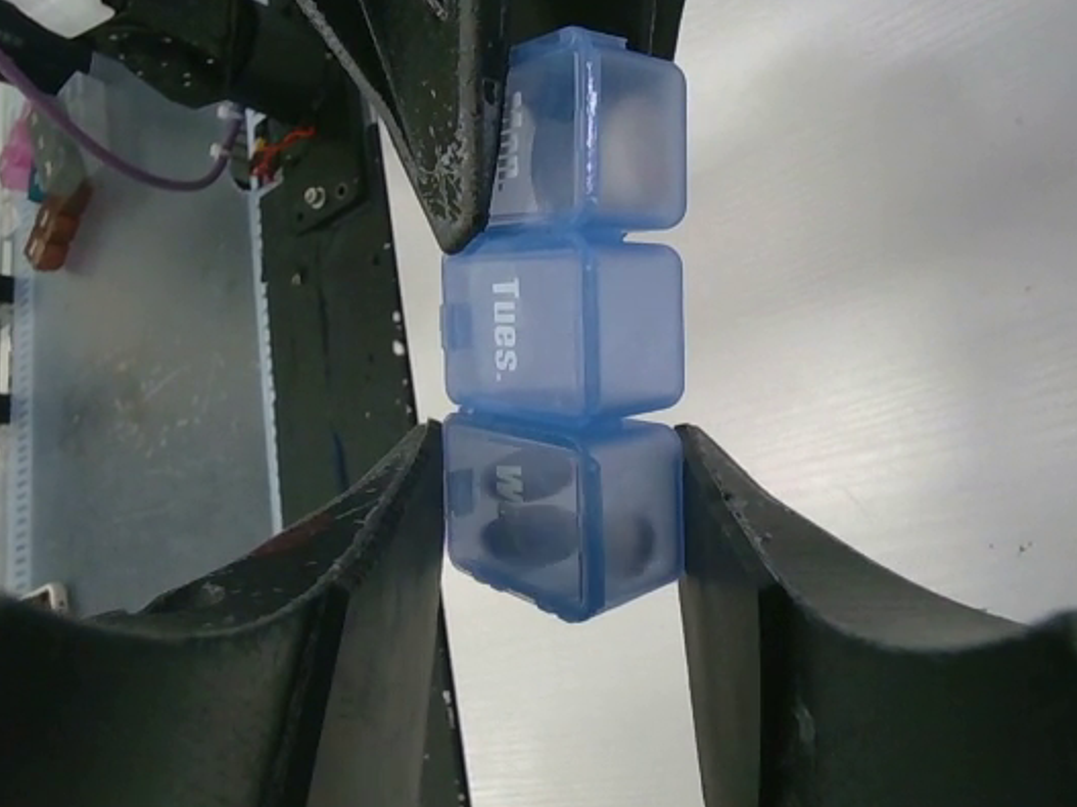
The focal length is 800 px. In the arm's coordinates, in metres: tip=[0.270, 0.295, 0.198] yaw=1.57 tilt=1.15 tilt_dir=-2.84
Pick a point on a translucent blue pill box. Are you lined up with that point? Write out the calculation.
Translucent blue pill box: at (560, 515)
Where the gripper would land if lowered vertically: (566, 446)
Offset right in the image: about 0.017 m
Offset up in the image: about -0.011 m
Image right, in the arm's axes = (cos(yaw), sin(yaw)) = (cos(1.57), sin(1.57)) = (0.001, 1.000)
Image up, in the arm's axes = (-sin(yaw), cos(yaw)) = (-1.000, 0.001)
Move = offset right * image right + offset up * image up = 0.017 * (0.001, 1.000) + (-0.011) * (-1.000, 0.001) = (0.011, 0.017) m
Target = tip + move = (0.270, 0.295) + (0.011, 0.017) = (0.281, 0.312) m
Distance to move = sqrt(0.011^2 + 0.017^2) = 0.02025 m
Lined up (within 0.02 m)? 0.02025 >= 0.02, so no
